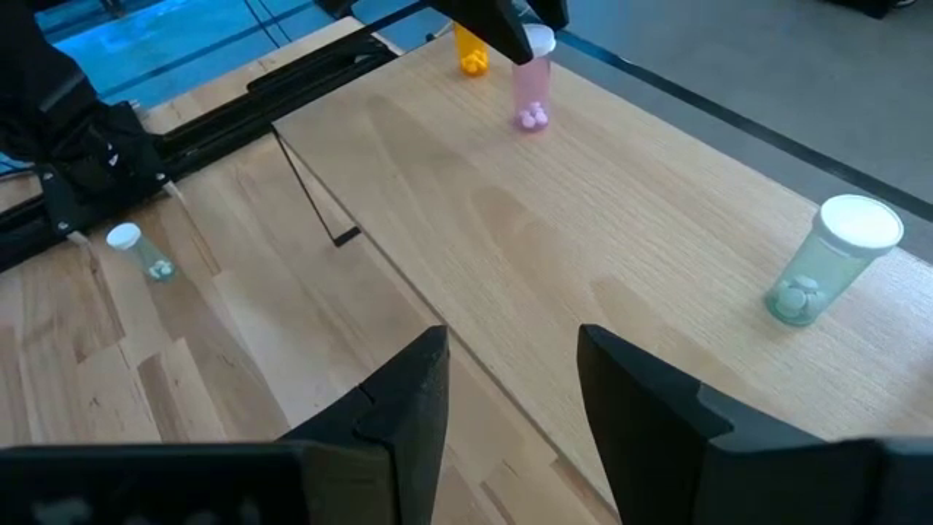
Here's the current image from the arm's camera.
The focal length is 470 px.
If the arm drove the camera straight at either of the pink bottle at [532, 85] or the teal bottle at [824, 266] at the same speed, which would leave more time to stop before impact?

the pink bottle

Along the image's horizontal, which way should someone push the teal bottle at [824, 266] to move it toward the pink bottle at [532, 85], left or right?

left

If a horizontal line swept down the image from its top edge, which would it touch first, the pink bottle at [532, 85] or the teal bottle at [824, 266]?

the pink bottle

When the teal bottle at [824, 266] is spotted before the pink bottle at [532, 85] during a straight side-to-side glance across the photo, toward which side, right or left, is the glance moving?

left

If this photo were turned upside down, which would then appear higher in it: the teal bottle at [824, 266] or the pink bottle at [532, 85]?

the teal bottle

